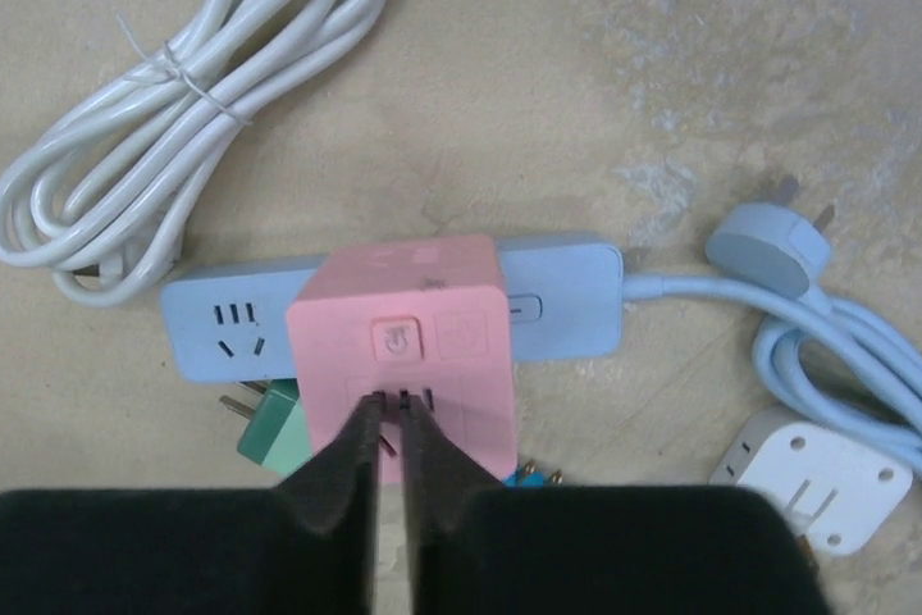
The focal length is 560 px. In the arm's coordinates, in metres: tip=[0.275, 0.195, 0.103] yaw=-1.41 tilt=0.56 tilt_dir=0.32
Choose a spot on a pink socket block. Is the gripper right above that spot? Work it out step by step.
Pink socket block: pixel (398, 313)
Spot straight below the gripper: (415, 320)
Gap right in the picture: about 0.001 m
Gap up in the picture: about 0.027 m
Picture right, in the arm's axes = (cos(yaw), sin(yaw)) = (cos(-1.41), sin(-1.41)) = (0.160, -0.987)
Picture up, in the arm's axes = (-sin(yaw), cos(yaw)) = (0.987, 0.160)
Move = gap right * picture right + gap up * picture up = 0.001 * (0.160, -0.987) + 0.027 * (0.987, 0.160) = (0.027, 0.003) m
Target = tip + move = (0.275, 0.195) + (0.027, 0.003) = (0.302, 0.198) m
Distance to move = sqrt(0.027^2 + 0.003^2) = 0.027 m
Lined up (within 0.02 m)? 0.027 >= 0.02, so no
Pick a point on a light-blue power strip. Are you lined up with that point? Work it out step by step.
Light-blue power strip: pixel (224, 304)
Spot straight below the gripper: (415, 320)
Gap right in the picture: about -0.071 m
Gap up in the picture: about 0.013 m
Picture right, in the arm's axes = (cos(yaw), sin(yaw)) = (cos(-1.41), sin(-1.41)) = (0.160, -0.987)
Picture up, in the arm's axes = (-sin(yaw), cos(yaw)) = (0.987, 0.160)
Move = gap right * picture right + gap up * picture up = -0.071 * (0.160, -0.987) + 0.013 * (0.987, 0.160) = (0.001, 0.072) m
Target = tip + move = (0.275, 0.195) + (0.001, 0.072) = (0.276, 0.267) m
Distance to move = sqrt(0.001^2 + 0.072^2) = 0.072 m
Lined up (within 0.02 m)? 0.072 >= 0.02, so no
